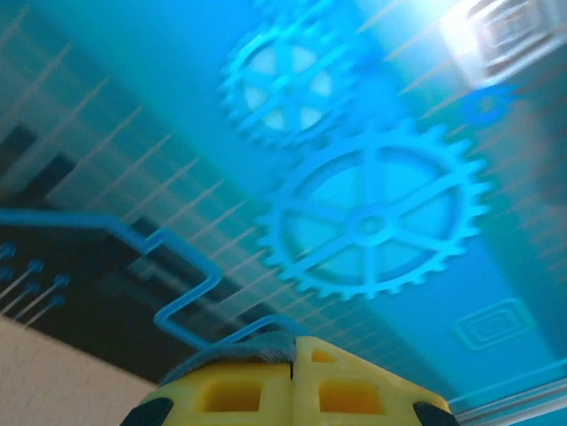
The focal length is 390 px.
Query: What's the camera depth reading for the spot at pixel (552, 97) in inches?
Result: The distance between the lens and the spot at pixel (552, 97) is 15.1 inches.
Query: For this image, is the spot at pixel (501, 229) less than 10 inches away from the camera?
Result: No
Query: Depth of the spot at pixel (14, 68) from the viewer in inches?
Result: In camera coordinates, the spot at pixel (14, 68) has a depth of 13.4 inches.
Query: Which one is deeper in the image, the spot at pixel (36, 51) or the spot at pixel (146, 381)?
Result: Depth comparison of the spot at pixel (146, 381) and the spot at pixel (36, 51): the farther is the spot at pixel (146, 381).
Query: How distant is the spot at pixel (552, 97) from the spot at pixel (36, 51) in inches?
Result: As the crow flies, the spot at pixel (36, 51) to the spot at pixel (552, 97) is 19.3 inches.
